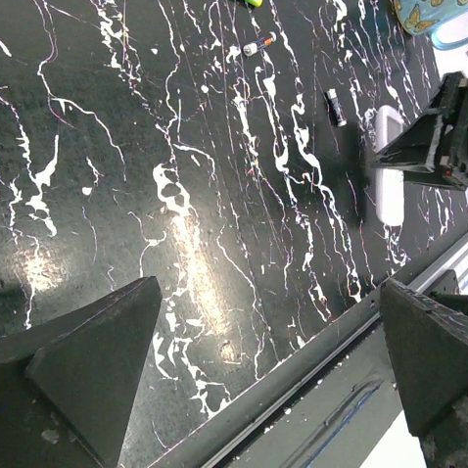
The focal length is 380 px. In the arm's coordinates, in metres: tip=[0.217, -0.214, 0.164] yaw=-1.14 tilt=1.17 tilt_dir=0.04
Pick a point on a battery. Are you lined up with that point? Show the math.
Battery: at (332, 96)
Spot straight below the gripper: (117, 288)
Error right in the picture ≈ 0.222 m
Error up in the picture ≈ 0.223 m
Picture right, in the arm's axes = (cos(yaw), sin(yaw)) = (cos(-1.14), sin(-1.14)) = (0.418, -0.909)
Picture up, in the arm's axes = (-sin(yaw), cos(yaw)) = (0.909, 0.418)
Move = error right × picture right + error up × picture up = 0.222 × (0.418, -0.909) + 0.223 × (0.909, 0.418) = (0.296, -0.109) m
Target = tip + move = (0.217, -0.214) + (0.296, -0.109) = (0.513, -0.323) m
Length of the move = √(0.296² + (-0.109)²) = 0.315 m
Lined up (within 0.02 m)? 0.315 ≥ 0.02, so no
